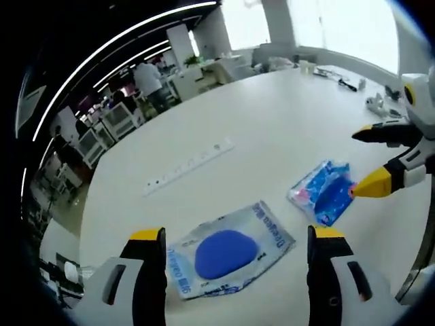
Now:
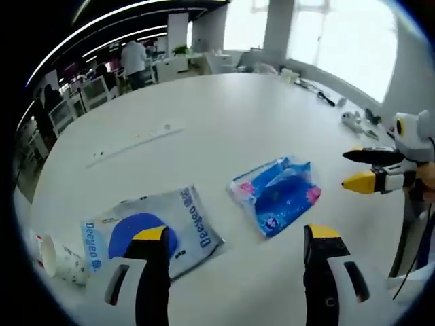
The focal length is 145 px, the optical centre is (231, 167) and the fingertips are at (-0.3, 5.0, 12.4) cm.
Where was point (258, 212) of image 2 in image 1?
[316, 213]
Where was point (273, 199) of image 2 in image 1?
[325, 200]
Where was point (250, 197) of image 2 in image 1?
[309, 202]
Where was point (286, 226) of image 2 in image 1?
[336, 220]
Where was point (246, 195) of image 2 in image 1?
[305, 200]
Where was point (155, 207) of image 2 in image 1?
[233, 223]
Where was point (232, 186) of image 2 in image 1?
[291, 194]
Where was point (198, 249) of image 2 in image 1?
[275, 250]
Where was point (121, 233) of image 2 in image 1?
[205, 252]
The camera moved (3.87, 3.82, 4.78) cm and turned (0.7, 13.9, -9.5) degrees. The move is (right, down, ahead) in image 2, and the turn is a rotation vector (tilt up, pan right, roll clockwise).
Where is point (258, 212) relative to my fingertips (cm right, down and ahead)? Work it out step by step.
Match in image 1: (316, 213)
Lens distortion: too large to triangulate
Depth by eye ≈ 19.1 cm
Right of the camera ≈ 3.7 cm
Down from the camera ≈ 6.2 cm
From the fingertips = (right, down, depth) - fingertips = (3.7, 6.2, 19.1) - (-0.3, 5.0, 12.4) = (4.0, 1.2, 6.7) cm
Between the fingers? no
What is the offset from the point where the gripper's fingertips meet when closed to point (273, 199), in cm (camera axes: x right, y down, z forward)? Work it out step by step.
Match in image 1: (325, 200)
Lens distortion: too large to triangulate
Depth by eye ≈ 20.5 cm
Right of the camera ≈ 6.2 cm
Down from the camera ≈ 4.7 cm
From the fingertips = (right, down, depth) - fingertips = (6.2, 4.7, 20.5) - (-0.3, 5.0, 12.4) = (6.5, -0.3, 8.1) cm
Between the fingers? no
